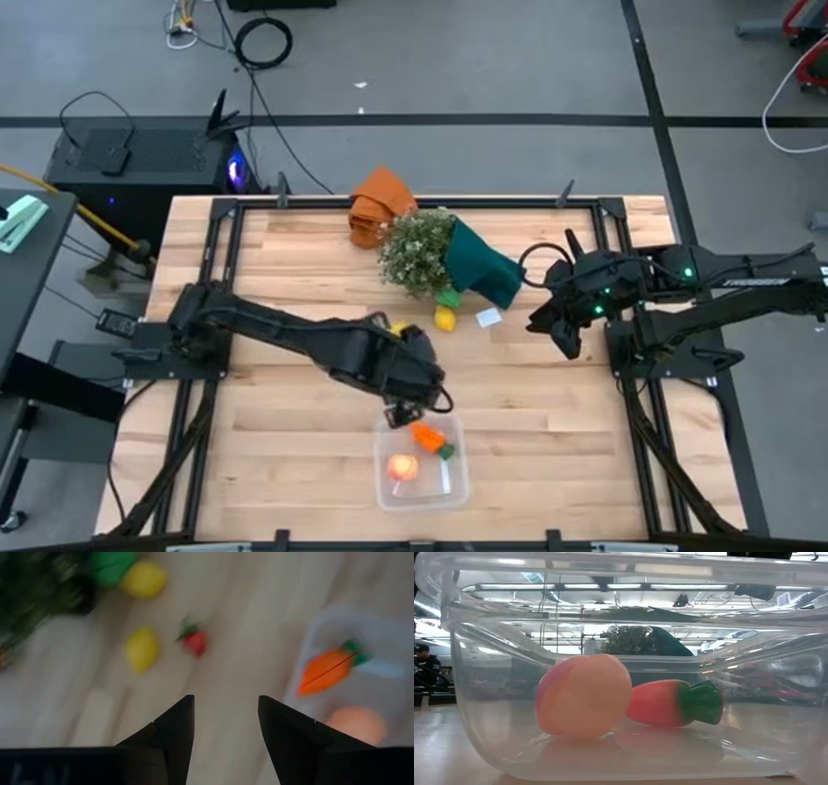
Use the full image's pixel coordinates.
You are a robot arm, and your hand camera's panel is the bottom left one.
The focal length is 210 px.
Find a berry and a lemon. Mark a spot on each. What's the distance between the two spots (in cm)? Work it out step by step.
Berry: pixel (193, 641), depth ~ 27.3 cm
Lemon: pixel (140, 649), depth ~ 26.9 cm
Difference in the image plane ~ 6.9 cm
Depth difference = 27.3 - 26.9 = 0.4 cm
Straight-line distance = sqrt(difference in the image plane**2 + depth difference**2) = sqrt(6.9**2 + 0.4**2) = 6.9 cm
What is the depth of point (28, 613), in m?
0.182
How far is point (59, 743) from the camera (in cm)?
32.0
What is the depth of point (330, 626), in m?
0.276
